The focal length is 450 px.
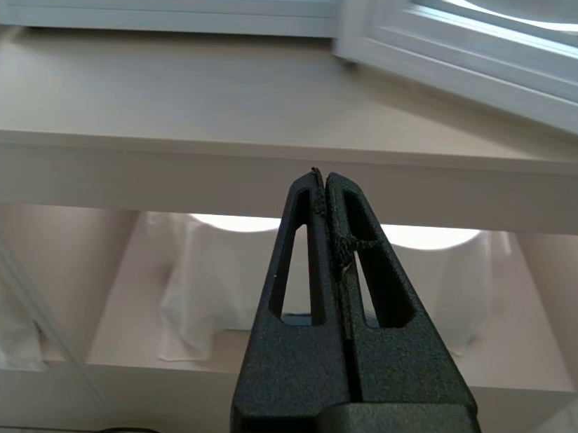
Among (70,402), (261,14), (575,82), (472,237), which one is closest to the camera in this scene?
(575,82)

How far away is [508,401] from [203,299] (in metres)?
0.561

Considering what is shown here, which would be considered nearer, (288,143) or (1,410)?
(288,143)

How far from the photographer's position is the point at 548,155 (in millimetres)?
386

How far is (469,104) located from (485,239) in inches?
11.94

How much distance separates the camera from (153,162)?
1.310ft

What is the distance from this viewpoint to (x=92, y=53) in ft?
1.505

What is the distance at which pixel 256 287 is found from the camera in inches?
28.12

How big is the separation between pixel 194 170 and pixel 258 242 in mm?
266

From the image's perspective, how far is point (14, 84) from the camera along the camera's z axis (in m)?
0.421

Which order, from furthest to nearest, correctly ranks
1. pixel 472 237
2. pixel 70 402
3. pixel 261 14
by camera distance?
pixel 70 402
pixel 472 237
pixel 261 14

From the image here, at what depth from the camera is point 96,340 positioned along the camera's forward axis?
2.556 ft

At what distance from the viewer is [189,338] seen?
76.3 centimetres

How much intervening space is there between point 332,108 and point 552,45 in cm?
18.1

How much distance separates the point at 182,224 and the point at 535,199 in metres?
0.464

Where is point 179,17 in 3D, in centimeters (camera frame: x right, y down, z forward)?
(-11.1, -20.2, 46.2)

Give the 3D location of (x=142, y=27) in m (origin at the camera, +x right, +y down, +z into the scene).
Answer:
(-0.151, -0.194, 0.469)

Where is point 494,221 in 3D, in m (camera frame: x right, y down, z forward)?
(0.197, 0.005, 0.442)

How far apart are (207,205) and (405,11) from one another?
0.246 meters

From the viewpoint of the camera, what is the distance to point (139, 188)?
1.390 feet

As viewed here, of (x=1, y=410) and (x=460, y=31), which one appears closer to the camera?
(x=460, y=31)

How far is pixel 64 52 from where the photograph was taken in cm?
45.9

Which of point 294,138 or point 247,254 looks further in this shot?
point 247,254
